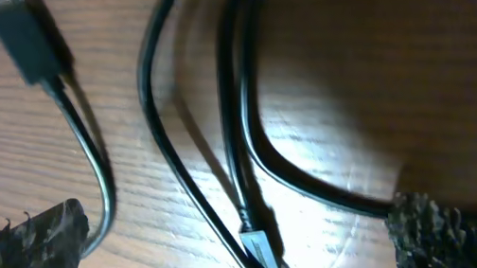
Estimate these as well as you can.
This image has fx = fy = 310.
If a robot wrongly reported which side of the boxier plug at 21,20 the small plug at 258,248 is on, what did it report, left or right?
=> Left
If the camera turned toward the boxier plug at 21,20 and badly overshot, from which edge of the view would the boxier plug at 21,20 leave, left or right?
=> Right
